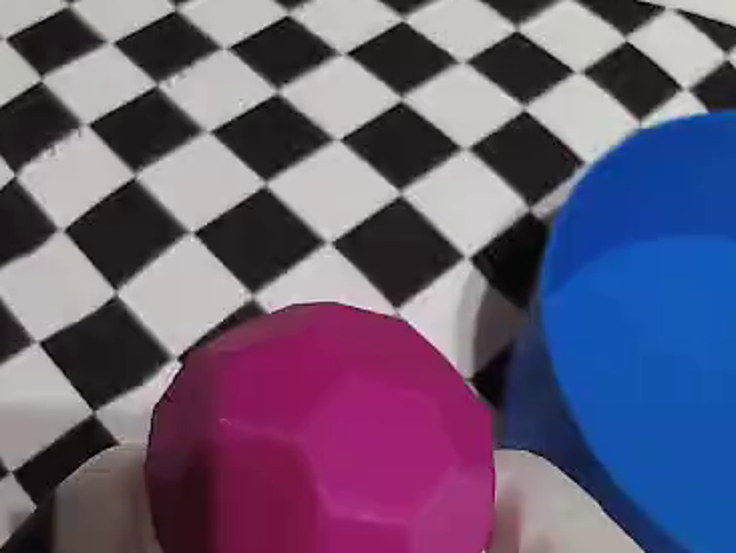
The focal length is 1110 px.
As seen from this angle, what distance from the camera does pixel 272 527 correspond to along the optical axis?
10.5cm

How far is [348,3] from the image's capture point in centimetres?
27.3

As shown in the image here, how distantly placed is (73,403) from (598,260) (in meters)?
0.112

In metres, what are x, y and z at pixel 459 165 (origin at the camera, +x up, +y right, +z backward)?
(0.024, 0.020, -0.243)

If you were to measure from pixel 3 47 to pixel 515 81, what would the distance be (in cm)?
12.7

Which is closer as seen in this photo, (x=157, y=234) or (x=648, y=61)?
(x=157, y=234)

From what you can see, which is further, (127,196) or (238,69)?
(238,69)

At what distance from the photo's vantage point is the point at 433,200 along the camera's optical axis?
9.34 inches

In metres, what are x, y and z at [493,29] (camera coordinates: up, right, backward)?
(0.062, 0.031, -0.270)

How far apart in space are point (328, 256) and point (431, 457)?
0.123 m

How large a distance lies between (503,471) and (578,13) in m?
0.188

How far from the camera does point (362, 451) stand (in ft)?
0.344

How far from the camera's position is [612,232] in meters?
0.225

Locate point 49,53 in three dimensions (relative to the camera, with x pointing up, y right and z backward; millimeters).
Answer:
(55, -79, -258)

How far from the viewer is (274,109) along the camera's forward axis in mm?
250

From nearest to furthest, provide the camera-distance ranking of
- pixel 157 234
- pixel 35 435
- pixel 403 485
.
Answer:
1. pixel 403 485
2. pixel 35 435
3. pixel 157 234

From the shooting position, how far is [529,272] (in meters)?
0.230

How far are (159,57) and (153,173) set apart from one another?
37 mm

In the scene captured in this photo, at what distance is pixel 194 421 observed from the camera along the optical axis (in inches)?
4.36

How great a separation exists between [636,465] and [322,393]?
11.5 centimetres

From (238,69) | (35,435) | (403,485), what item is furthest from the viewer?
(238,69)

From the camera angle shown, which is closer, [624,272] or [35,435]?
[35,435]

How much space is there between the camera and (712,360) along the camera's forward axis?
0.718 ft
